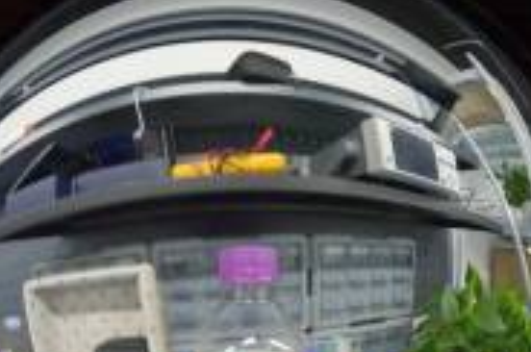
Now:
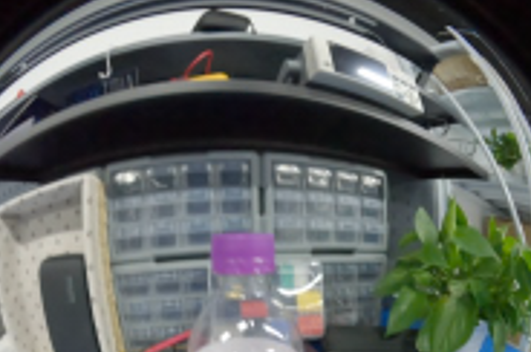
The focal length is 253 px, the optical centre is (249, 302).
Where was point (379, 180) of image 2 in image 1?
[409, 249]
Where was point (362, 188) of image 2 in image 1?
[394, 260]
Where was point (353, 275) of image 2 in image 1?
[382, 339]
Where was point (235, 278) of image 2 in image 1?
moved
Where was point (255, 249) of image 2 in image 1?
moved
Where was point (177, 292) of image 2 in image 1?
out of view
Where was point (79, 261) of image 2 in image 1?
out of view
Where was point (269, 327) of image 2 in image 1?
moved
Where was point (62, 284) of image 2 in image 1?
out of view
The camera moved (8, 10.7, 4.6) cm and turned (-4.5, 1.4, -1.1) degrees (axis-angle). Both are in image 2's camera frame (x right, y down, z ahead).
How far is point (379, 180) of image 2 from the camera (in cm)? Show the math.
Match in image 1: (409, 249)
Lens distortion: too large to triangulate
Depth ≈ 43.6 cm
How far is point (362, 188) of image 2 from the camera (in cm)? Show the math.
Match in image 1: (394, 260)
Lens distortion: too large to triangulate
Depth ≈ 43.8 cm
